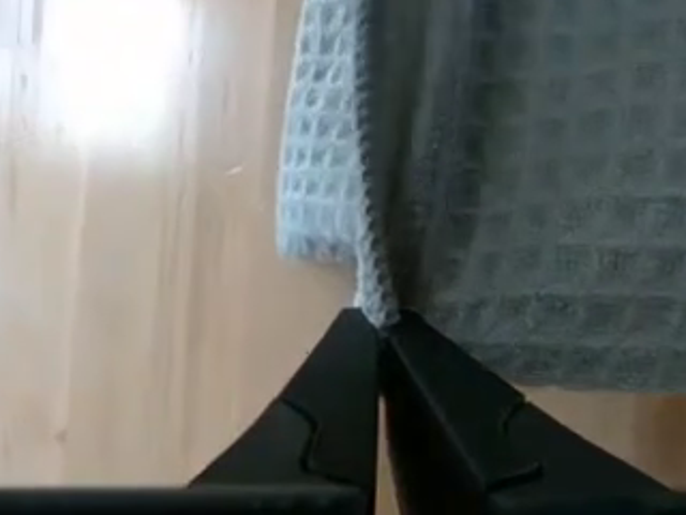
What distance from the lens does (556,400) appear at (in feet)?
0.490

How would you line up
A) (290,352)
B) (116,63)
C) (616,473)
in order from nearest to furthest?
1. (616,473)
2. (290,352)
3. (116,63)

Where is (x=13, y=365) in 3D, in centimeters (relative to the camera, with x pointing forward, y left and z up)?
(27.9, 13.4, -4.4)

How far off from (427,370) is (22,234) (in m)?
0.250

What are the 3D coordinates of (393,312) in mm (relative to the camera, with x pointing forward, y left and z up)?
(101, -7, -8)

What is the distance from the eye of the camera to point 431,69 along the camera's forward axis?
0.119m

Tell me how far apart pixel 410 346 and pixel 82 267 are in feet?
0.655

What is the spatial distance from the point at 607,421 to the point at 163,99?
0.175 metres

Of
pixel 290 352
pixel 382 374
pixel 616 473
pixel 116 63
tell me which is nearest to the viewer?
pixel 616 473

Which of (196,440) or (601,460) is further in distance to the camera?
(196,440)

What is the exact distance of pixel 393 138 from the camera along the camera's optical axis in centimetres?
11.7

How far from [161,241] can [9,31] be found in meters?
0.154

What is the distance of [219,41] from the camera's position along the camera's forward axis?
225mm

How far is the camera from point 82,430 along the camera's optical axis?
0.247m

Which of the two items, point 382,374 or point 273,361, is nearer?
point 382,374

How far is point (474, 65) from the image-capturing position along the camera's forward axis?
0.391 ft

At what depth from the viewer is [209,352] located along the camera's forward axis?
0.709ft

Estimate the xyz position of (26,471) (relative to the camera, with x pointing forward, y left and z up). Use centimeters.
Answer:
(26.6, 12.2, -8.2)

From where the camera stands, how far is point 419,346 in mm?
90

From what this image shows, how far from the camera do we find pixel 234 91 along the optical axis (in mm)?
220

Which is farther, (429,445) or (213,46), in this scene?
(213,46)

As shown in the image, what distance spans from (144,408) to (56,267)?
0.076m
